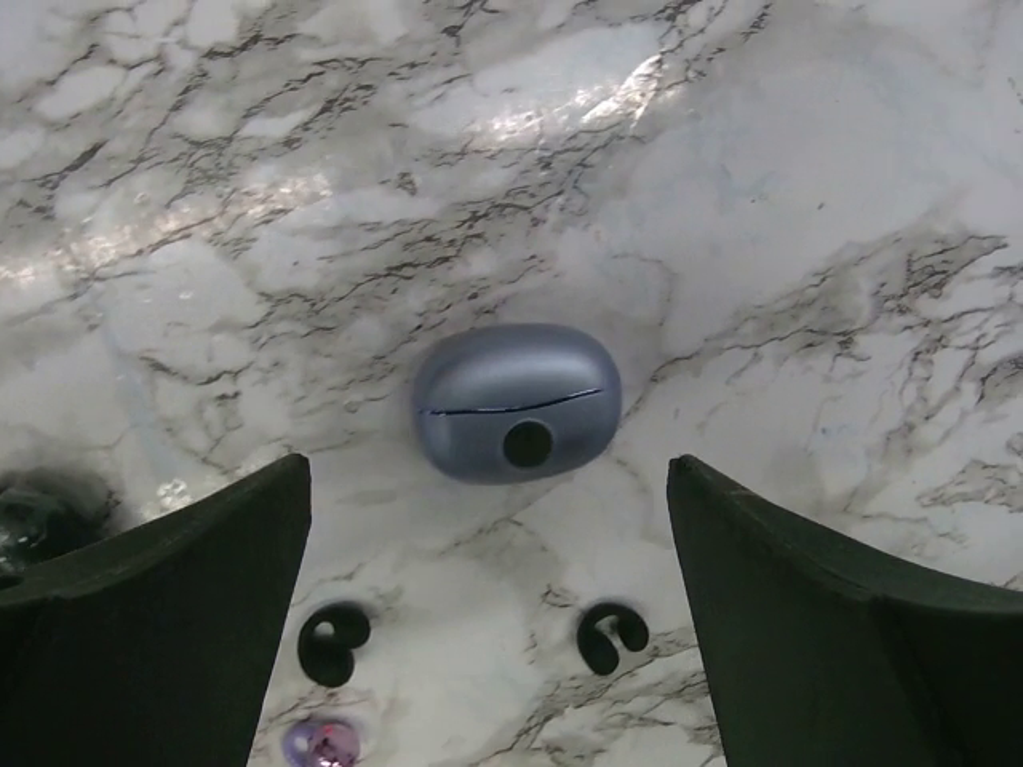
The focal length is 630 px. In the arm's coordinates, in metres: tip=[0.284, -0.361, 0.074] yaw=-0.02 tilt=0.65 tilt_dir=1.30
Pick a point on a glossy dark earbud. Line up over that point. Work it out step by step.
Glossy dark earbud: at (595, 646)
Where the gripper would land: (474, 433)
Gap right in the image ≈ 0.045 m
Gap up in the image ≈ -0.092 m
Image right, in the arm's axes = (cos(yaw), sin(yaw)) = (cos(-0.02), sin(-0.02)) = (1.000, -0.020)
Image up, in the arm's axes = (-sin(yaw), cos(yaw)) = (0.020, 1.000)
Move = gap right × image right + gap up × image up = 0.045 × (1.000, -0.020) + (-0.092) × (0.020, 1.000) = (0.043, -0.093) m
New position = tip + move = (0.284, -0.361) + (0.043, -0.093) = (0.327, -0.454) m
Length of the move = √(0.043² + (-0.093)²) = 0.102 m
Lined up to begin with (within 0.02 m)? 0.102 ≥ 0.02, so no
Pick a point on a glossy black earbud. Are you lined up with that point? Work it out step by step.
Glossy black earbud: at (336, 630)
Where the gripper would land: (474, 433)
Gap right in the image ≈ -0.046 m
Gap up in the image ≈ -0.075 m
Image right, in the arm's axes = (cos(yaw), sin(yaw)) = (cos(-0.02), sin(-0.02)) = (1.000, -0.020)
Image up, in the arm's axes = (-sin(yaw), cos(yaw)) = (0.020, 1.000)
Move = gap right × image right + gap up × image up = -0.046 × (1.000, -0.020) + (-0.075) × (0.020, 1.000) = (-0.048, -0.074) m
New position = tip + move = (0.284, -0.361) + (-0.048, -0.074) = (0.236, -0.435) m
Length of the move = √((-0.048)² + (-0.074)²) = 0.088 m
Lined up (within 0.02 m)? 0.088 ≥ 0.02, so no
